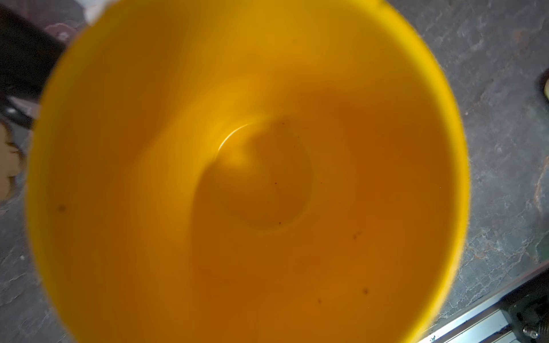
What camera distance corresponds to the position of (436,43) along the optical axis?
26.5 centimetres

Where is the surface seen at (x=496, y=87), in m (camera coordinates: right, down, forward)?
(0.305, -0.106, 0.263)

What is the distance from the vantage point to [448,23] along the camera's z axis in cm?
26.6

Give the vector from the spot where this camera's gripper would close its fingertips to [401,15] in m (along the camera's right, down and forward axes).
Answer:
(0.180, -0.250, 0.173)

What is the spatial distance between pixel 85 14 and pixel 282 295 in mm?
409

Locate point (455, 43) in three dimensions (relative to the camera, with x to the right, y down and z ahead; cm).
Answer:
(25.1, -16.3, 26.5)

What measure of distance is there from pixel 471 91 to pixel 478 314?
279 mm

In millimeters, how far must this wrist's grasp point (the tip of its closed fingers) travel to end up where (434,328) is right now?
305

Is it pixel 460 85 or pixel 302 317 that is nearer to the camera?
pixel 302 317

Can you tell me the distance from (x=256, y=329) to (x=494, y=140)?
1.231 ft

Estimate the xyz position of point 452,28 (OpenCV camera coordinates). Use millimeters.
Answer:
(248, -183, 265)

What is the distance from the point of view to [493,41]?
265 millimetres

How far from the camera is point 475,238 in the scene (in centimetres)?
25.8

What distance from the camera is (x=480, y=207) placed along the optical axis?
25.9 centimetres

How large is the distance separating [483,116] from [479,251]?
0.170m

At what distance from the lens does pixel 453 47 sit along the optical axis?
0.265 meters

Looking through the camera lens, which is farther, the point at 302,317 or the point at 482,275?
the point at 482,275

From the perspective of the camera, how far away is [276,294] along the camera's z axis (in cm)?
7.6

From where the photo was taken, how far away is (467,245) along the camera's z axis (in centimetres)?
25.8

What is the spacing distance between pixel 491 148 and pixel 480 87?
79 mm

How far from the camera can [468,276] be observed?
256mm

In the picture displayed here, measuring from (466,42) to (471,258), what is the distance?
274mm

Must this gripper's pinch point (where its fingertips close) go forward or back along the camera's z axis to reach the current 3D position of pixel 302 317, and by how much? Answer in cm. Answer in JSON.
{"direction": "back", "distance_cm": 4.0}

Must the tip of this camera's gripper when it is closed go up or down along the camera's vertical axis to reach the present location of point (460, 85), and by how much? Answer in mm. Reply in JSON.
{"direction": "up", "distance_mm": 158}
